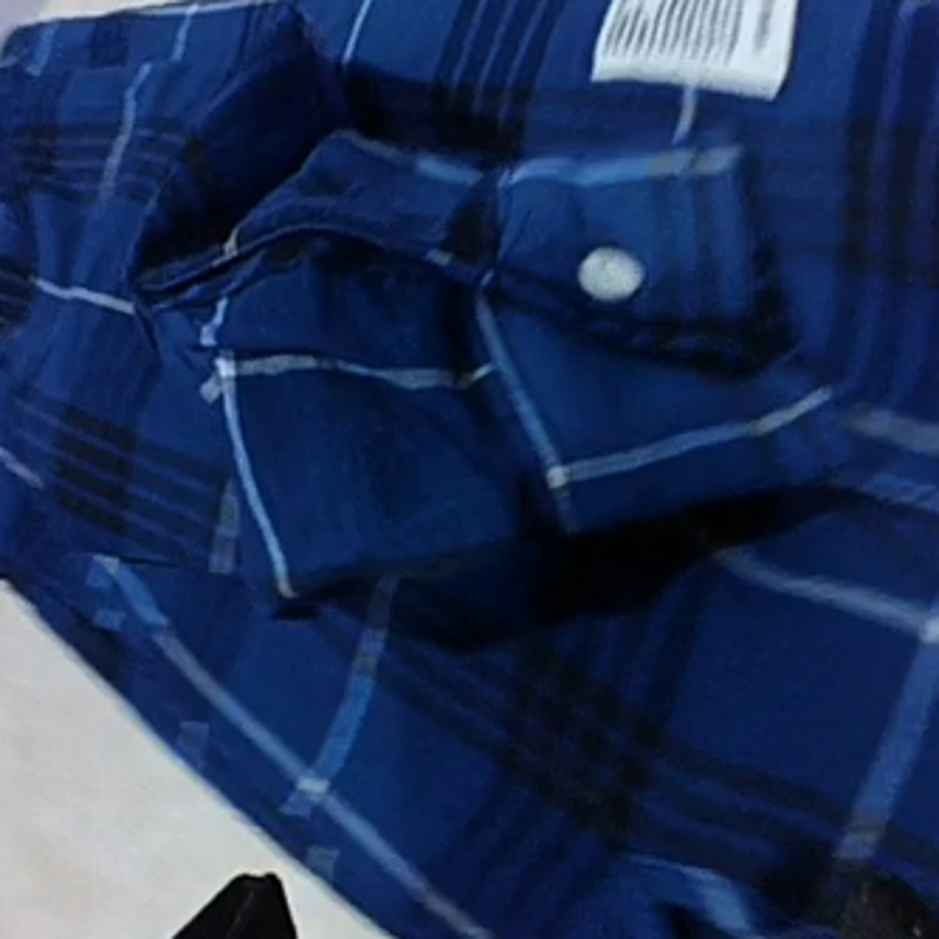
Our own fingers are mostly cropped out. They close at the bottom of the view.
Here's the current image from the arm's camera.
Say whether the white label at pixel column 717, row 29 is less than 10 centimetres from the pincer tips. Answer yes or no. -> no
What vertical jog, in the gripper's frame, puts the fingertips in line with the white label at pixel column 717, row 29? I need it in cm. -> The gripper should go 8.5 centimetres up.
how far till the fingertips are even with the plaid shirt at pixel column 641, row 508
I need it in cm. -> Around 8.0 centimetres to go.
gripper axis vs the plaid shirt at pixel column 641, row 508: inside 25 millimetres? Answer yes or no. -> yes
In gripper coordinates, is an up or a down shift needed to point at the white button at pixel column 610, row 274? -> You'd move up.
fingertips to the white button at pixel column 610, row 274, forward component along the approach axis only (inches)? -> 4.9 inches forward.
